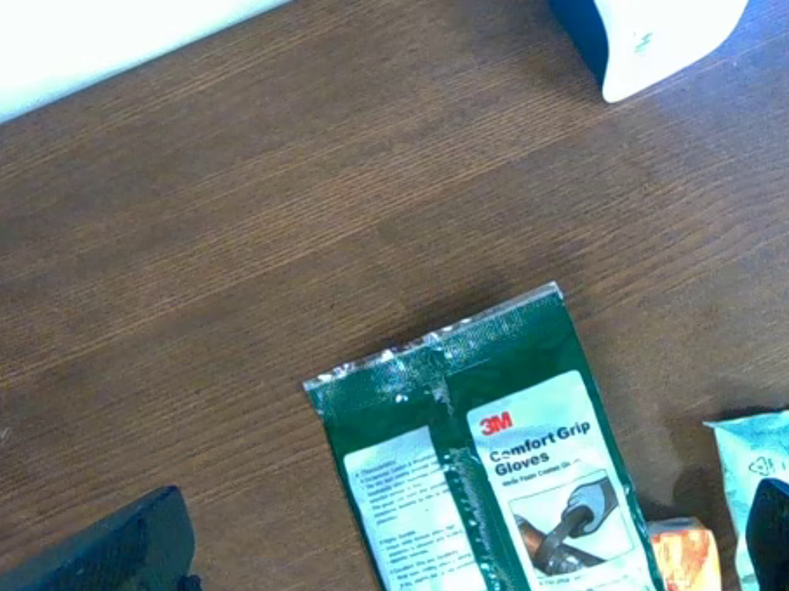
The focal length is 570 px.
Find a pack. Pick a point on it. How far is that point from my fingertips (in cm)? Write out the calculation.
Where the fingertips would meet: at (467, 515), depth ≈ 9.5 cm
Pack: at (490, 489), depth ≈ 27.3 cm
Forward = object depth − fingertip depth = 27.3 − 9.5 = 17.8 cm
Right of the fingertips ≈ 0.9 cm
Down from the fingertips ≈ 5.0 cm
Distance = √(forward² + right² + down²) = √(17.8² + 0.9² + 5.0²) = 18.5 cm
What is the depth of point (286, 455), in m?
0.301
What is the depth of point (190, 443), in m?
0.302
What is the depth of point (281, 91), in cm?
33.0
